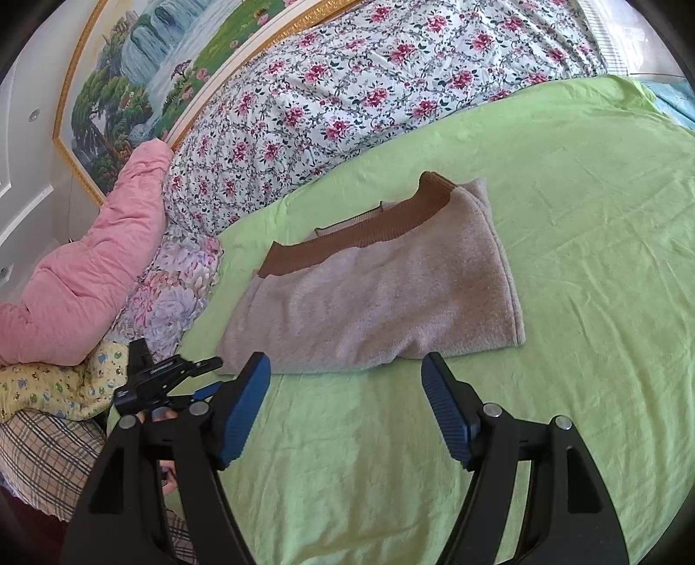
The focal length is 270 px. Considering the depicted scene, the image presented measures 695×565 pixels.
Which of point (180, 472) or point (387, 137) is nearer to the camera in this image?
point (180, 472)

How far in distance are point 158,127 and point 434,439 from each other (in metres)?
1.220

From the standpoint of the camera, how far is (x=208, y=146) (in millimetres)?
561

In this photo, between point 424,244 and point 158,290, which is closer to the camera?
point 424,244

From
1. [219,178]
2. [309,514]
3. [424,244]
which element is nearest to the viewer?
[309,514]

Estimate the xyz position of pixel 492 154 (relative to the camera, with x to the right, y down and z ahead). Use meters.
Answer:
(0.241, -0.219, 0.352)

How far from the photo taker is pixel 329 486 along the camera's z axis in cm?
19.8

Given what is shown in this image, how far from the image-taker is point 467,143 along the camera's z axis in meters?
0.400

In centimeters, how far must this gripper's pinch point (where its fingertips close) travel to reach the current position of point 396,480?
12.6

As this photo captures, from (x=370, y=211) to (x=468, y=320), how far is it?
0.326 meters

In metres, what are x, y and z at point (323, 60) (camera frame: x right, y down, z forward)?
(-0.043, -0.455, 0.395)

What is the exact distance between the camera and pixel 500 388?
160 millimetres

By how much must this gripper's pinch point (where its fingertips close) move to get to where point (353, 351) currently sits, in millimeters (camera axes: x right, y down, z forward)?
(8, 30, 151)

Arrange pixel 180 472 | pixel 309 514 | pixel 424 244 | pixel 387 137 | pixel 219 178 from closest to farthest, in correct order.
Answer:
pixel 180 472 < pixel 309 514 < pixel 424 244 < pixel 387 137 < pixel 219 178

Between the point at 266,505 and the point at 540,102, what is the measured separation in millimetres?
770

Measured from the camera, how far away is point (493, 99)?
0.369 metres

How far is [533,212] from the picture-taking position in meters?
0.245

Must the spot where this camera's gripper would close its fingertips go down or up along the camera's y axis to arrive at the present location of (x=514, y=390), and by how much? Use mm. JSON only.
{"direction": "down", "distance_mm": 35}

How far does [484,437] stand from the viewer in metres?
0.065

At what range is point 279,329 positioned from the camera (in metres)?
0.368

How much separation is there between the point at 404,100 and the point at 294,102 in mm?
224

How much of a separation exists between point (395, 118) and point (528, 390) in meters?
0.493

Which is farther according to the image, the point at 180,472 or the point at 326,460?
the point at 326,460

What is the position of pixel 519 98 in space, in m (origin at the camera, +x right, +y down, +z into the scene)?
(0.343, -0.373, 0.345)

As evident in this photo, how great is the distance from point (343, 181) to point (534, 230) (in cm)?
40.7

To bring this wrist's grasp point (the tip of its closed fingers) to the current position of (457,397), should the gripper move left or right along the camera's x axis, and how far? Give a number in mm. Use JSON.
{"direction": "right", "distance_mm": 37}

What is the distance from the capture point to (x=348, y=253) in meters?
0.401
